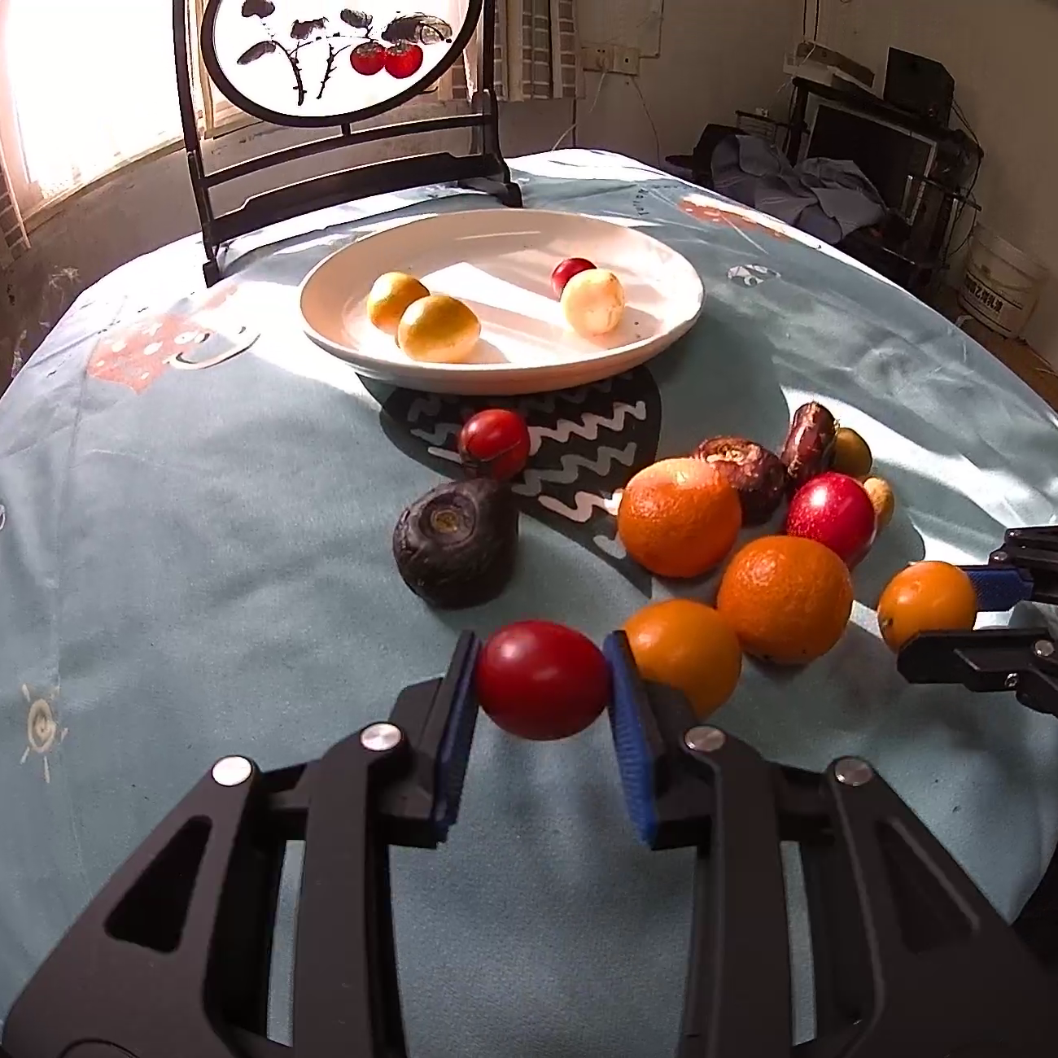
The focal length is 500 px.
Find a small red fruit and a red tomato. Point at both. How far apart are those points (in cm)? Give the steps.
Small red fruit: pixel (492, 439), depth ≈ 19.6 cm
Red tomato: pixel (542, 677), depth ≈ 10.2 cm
Difference in the image plane ≈ 6.7 cm
Depth difference = 19.6 - 10.2 = 9.4 cm
Distance = √(difference in the image plane² + depth difference²) = √(6.7² + 9.4²) = 11.5 cm
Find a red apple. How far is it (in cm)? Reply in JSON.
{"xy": [832, 509], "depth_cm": 16.4}
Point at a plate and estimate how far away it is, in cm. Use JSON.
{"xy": [492, 259], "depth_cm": 35.4}
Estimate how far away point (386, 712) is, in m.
0.14
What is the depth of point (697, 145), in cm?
106.4
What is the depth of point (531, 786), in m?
0.13
